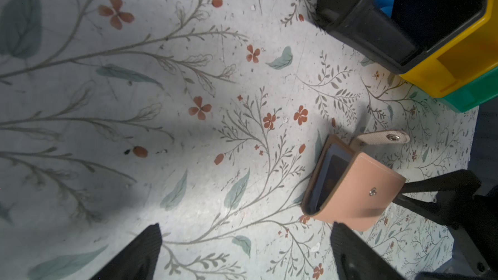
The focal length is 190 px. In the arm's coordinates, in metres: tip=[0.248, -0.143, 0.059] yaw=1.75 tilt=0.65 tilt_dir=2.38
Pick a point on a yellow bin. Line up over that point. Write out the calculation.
Yellow bin: pixel (459, 71)
Where the gripper would land: (212, 198)
Offset right in the picture ≈ 0.300 m
Offset up in the picture ≈ 0.098 m
Picture right, in the arm's axes = (cos(yaw), sin(yaw)) = (cos(1.75), sin(1.75)) = (-0.178, 0.984)
Picture up, in the arm's axes = (-sin(yaw), cos(yaw)) = (-0.984, -0.178)
Move = offset right × picture right + offset up × picture up = 0.300 × (-0.178, 0.984) + 0.098 × (-0.984, -0.178) = (-0.150, 0.278) m
New position = tip + move = (0.248, -0.143) + (-0.150, 0.278) = (0.098, 0.135) m
Length of the move = √((-0.150)² + 0.278²) = 0.316 m
Already lined up (within 0.02 m)? 0.316 ≥ 0.02, so no
